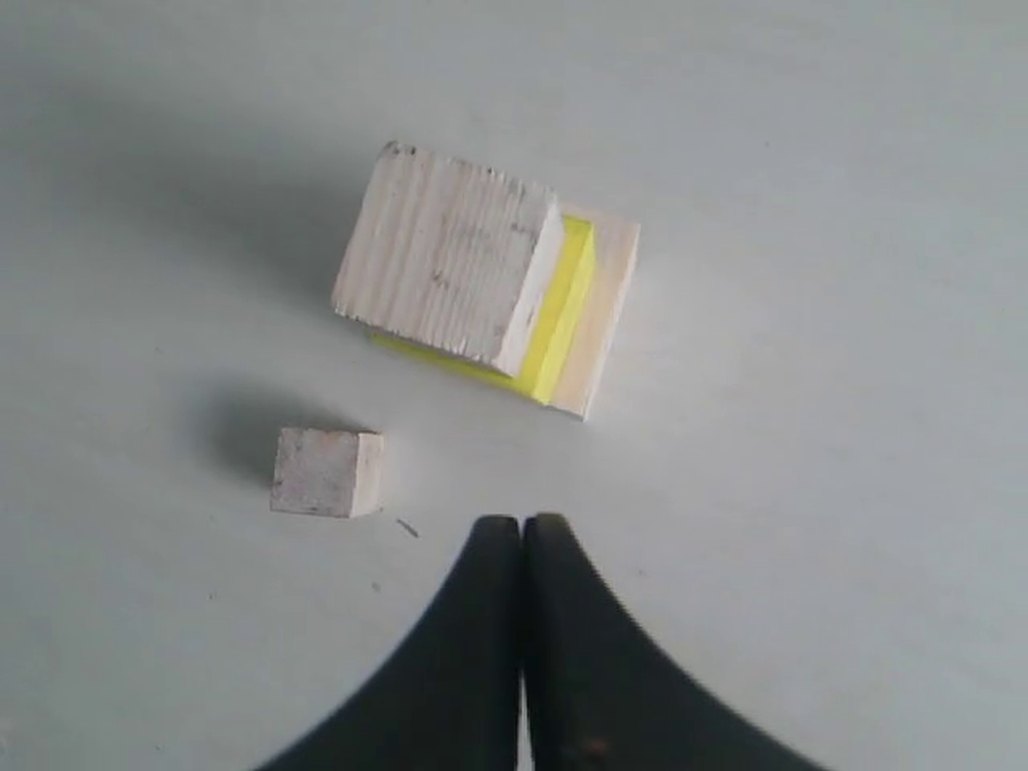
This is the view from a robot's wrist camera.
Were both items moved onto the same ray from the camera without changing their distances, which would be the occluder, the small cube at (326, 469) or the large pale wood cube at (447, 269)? the large pale wood cube
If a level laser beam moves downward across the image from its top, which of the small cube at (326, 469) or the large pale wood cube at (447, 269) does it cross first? the large pale wood cube
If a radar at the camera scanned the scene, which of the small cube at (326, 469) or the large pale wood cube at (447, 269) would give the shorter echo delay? the large pale wood cube
